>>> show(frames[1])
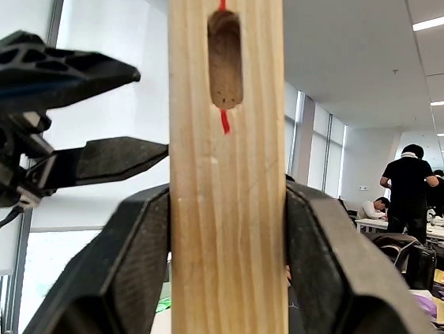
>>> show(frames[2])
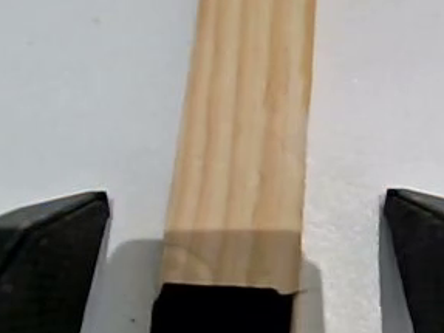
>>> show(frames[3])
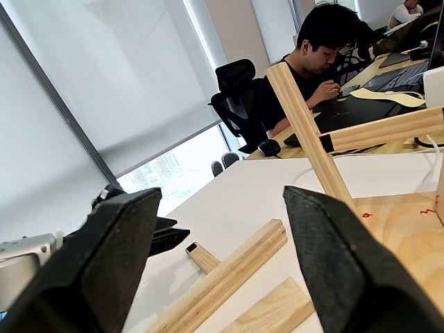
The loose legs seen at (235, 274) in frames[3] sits 28.3 cm from the camera.
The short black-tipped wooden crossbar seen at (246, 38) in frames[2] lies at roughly 10.0 cm from the camera.
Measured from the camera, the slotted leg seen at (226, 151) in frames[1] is 8.2 cm away.
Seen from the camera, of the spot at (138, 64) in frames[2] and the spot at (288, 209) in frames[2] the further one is the spot at (138, 64) in frames[2].
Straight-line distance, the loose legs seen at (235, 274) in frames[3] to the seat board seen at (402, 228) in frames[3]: 20.1 cm.
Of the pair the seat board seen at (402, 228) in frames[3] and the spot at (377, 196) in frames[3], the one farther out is the spot at (377, 196) in frames[3].
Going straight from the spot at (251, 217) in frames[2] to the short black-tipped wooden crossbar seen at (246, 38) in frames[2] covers 3.9 cm.
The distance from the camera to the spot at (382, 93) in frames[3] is 66.3 cm.
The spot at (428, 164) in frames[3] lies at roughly 32.5 cm from the camera.
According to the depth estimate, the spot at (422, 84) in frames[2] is 10.8 cm from the camera.
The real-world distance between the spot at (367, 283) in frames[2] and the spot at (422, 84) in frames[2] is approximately 4.8 cm.
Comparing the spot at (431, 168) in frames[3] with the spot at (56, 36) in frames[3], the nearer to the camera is the spot at (431, 168) in frames[3].
